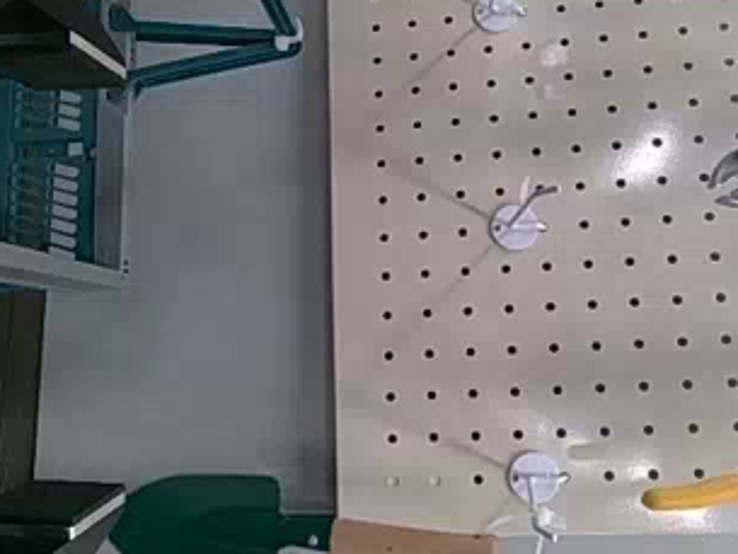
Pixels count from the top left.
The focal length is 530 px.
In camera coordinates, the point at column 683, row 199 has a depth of 0.364 metres.
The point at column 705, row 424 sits 0.338 metres from the camera.
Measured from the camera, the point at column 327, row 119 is 0.442 metres away.
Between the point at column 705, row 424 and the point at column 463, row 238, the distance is 0.205 metres.
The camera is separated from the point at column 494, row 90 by 0.398 metres.
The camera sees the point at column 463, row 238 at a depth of 0.382 metres.
